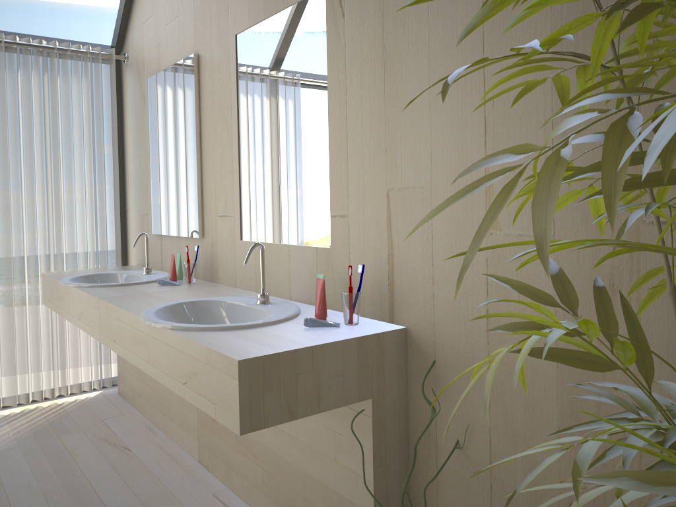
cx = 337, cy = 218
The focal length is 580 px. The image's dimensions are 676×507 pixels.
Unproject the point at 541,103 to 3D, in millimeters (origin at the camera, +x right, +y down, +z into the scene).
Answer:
(450, -254, 1290)

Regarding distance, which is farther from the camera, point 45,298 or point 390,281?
point 45,298

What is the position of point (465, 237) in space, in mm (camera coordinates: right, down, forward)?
(323, 49, 1478)

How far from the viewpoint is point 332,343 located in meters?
1.51

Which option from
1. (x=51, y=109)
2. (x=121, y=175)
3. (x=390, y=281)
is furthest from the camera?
(x=121, y=175)

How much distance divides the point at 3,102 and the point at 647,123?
10.7 feet

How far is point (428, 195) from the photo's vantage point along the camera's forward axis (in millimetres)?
1579

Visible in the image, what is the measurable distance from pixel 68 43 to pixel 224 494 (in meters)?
2.63

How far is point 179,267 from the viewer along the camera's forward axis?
2.83 metres

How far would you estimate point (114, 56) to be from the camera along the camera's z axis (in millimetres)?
3559

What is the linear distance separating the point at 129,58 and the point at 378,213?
2509 mm

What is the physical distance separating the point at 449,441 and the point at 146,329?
0.98m

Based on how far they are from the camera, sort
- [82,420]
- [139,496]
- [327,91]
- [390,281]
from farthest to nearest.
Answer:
[82,420], [139,496], [327,91], [390,281]

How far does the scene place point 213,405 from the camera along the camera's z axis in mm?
1464

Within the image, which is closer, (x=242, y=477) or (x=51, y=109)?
(x=242, y=477)

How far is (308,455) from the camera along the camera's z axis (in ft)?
6.08

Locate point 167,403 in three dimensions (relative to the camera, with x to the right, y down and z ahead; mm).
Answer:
(-836, 904, 2863)

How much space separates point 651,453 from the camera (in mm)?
481

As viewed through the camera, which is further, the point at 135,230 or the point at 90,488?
the point at 135,230

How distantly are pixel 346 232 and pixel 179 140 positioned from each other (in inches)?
55.1

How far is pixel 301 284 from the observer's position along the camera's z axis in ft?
6.89

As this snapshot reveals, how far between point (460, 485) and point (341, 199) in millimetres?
896

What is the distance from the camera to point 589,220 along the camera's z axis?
121 cm
